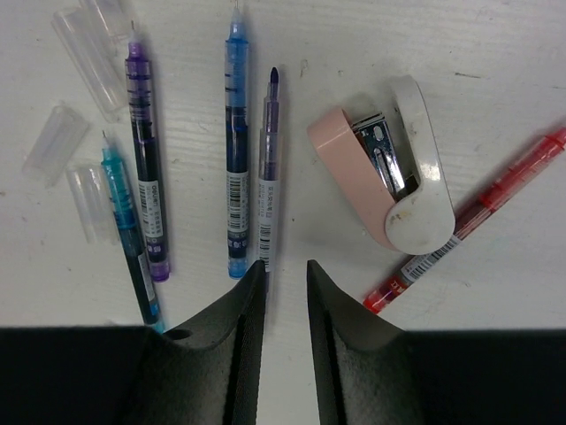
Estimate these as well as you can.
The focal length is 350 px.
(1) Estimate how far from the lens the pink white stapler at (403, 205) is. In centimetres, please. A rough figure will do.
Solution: 13 cm
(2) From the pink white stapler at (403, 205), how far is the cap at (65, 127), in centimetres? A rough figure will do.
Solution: 15 cm
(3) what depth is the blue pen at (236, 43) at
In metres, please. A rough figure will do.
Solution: 0.13 m
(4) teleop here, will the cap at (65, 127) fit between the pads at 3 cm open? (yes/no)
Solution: Yes
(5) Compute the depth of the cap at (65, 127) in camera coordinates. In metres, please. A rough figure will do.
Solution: 0.16 m
